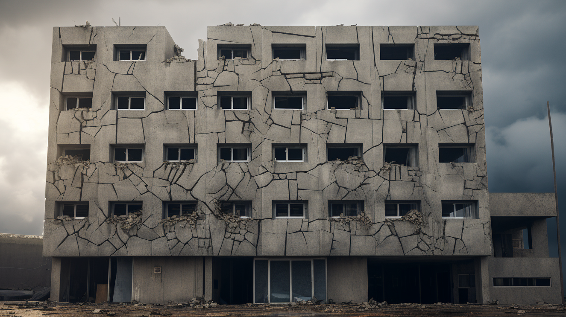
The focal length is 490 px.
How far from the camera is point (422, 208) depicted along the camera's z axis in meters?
24.5

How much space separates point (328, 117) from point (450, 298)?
13.0 metres

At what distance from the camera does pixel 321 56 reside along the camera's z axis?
25.8 m

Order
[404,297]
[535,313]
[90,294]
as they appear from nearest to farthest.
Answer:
[535,313] → [90,294] → [404,297]

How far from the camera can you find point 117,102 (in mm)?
26123

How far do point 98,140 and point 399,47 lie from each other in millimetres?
16927

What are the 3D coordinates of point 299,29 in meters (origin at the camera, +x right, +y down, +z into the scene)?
(0.89, -6.91, 26.06)

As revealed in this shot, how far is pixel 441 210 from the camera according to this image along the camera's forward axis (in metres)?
24.4

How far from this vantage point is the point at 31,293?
27.0 m

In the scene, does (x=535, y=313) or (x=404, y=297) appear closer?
(x=535, y=313)

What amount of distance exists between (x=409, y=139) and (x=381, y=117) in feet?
6.01

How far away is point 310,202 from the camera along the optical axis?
79.8ft

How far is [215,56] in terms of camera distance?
84.5ft

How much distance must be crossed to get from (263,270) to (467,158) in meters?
12.2

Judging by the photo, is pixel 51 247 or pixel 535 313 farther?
pixel 51 247

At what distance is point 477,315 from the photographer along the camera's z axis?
54.6ft

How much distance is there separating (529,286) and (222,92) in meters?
18.8

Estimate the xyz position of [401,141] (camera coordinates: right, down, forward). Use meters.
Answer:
(6.11, -0.90, 25.13)

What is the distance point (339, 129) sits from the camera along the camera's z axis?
2504 centimetres

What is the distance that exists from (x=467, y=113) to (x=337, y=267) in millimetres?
10528

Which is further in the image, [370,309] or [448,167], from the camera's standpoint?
[448,167]

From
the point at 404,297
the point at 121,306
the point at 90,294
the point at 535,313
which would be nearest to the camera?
the point at 535,313

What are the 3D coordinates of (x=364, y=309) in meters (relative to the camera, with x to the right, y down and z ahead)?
(3.35, 6.22, 20.02)
